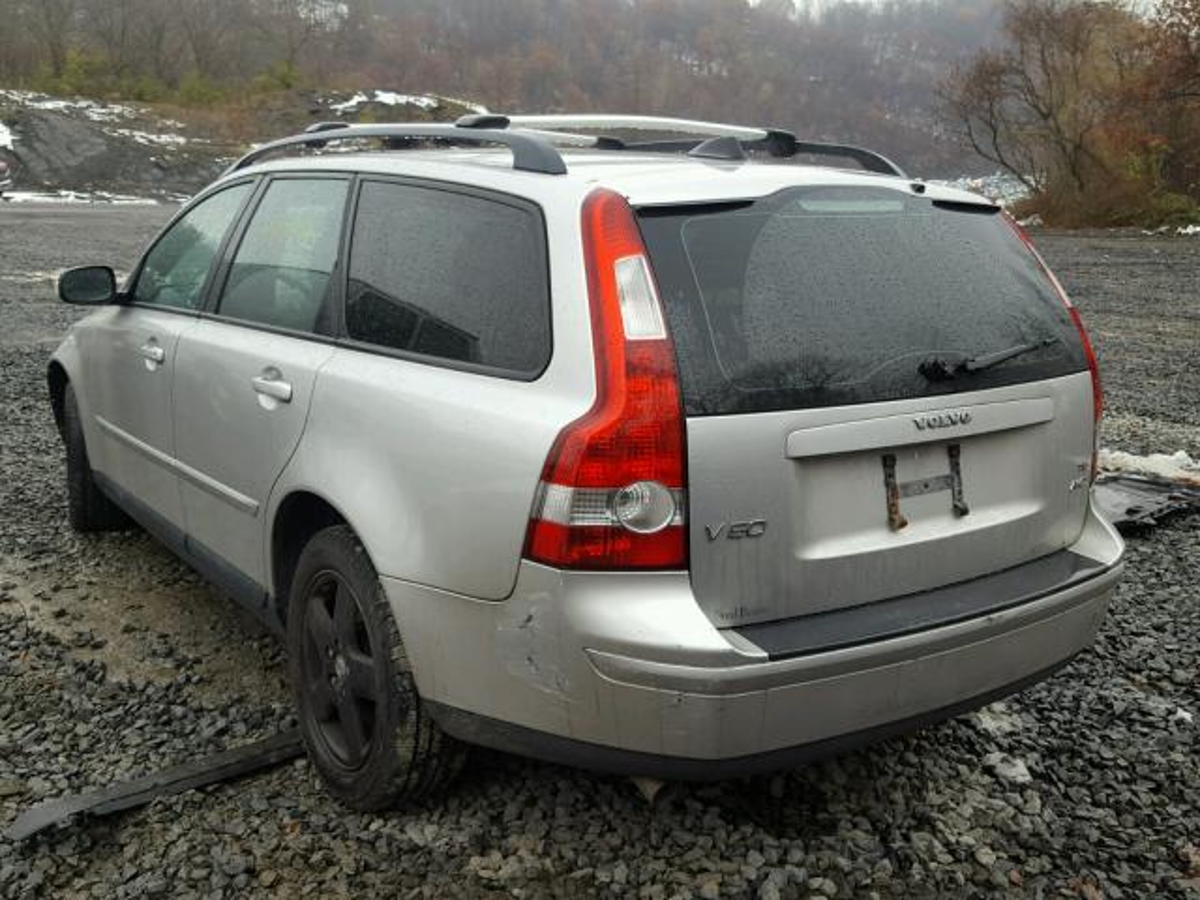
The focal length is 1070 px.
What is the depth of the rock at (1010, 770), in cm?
285.2
